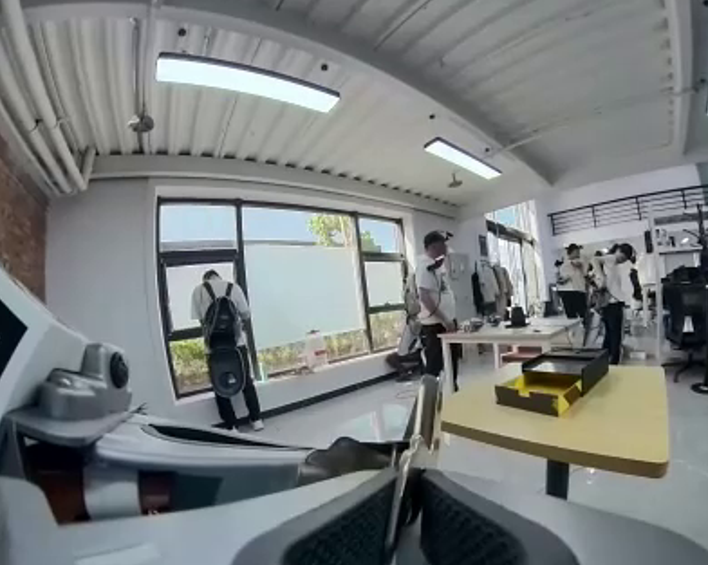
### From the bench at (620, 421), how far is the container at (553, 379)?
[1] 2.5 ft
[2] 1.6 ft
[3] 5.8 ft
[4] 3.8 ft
2

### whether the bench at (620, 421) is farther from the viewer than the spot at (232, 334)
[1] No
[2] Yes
1

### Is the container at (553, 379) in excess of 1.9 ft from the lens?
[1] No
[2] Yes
2

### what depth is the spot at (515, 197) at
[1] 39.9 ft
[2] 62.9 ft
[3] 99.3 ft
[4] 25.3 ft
4

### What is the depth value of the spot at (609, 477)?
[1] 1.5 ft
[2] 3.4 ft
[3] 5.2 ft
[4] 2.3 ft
3

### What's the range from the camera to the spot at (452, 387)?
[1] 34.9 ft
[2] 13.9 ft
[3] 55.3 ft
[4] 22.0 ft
2

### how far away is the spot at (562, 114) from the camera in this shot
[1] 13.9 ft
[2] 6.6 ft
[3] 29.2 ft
1

